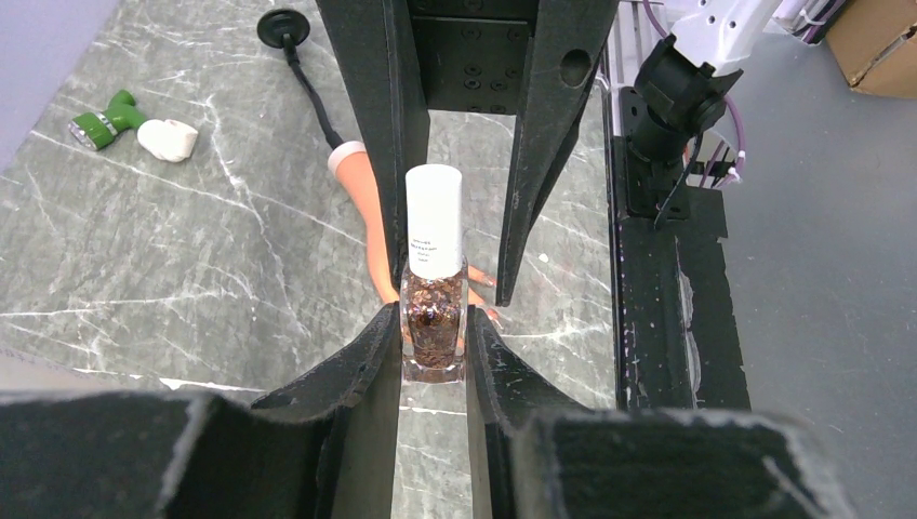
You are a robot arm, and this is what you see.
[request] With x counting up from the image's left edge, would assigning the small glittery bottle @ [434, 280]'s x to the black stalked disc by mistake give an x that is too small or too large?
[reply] Too large
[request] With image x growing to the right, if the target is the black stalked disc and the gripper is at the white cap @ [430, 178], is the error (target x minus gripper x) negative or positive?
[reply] Negative
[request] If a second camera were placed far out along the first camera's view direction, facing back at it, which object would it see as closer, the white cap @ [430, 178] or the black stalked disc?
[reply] The black stalked disc
